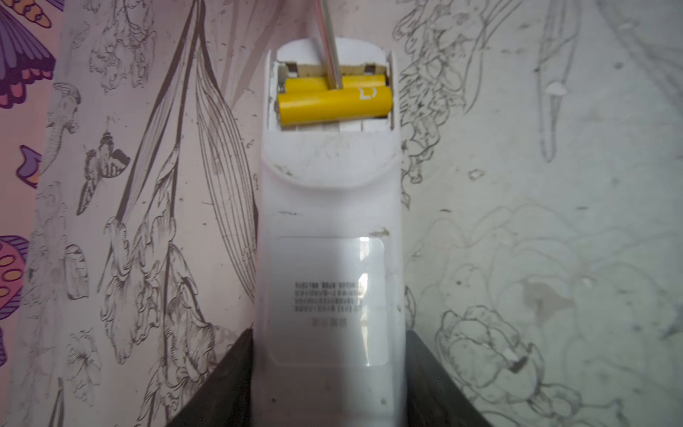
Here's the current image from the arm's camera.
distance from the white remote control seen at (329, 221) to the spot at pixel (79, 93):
355 mm
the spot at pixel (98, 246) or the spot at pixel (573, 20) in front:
the spot at pixel (573, 20)
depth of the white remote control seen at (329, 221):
88 mm
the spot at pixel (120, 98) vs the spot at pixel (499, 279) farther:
the spot at pixel (120, 98)
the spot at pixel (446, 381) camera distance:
67 mm
